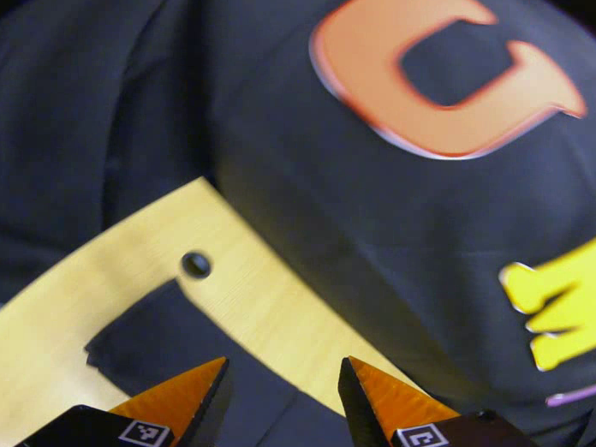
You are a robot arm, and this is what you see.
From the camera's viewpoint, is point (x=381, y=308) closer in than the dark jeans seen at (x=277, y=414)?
No.
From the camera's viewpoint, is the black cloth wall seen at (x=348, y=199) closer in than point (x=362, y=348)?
Yes.
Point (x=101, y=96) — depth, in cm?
38.0 centimetres.
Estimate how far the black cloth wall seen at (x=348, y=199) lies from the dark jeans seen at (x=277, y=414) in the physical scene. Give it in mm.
406 millimetres.
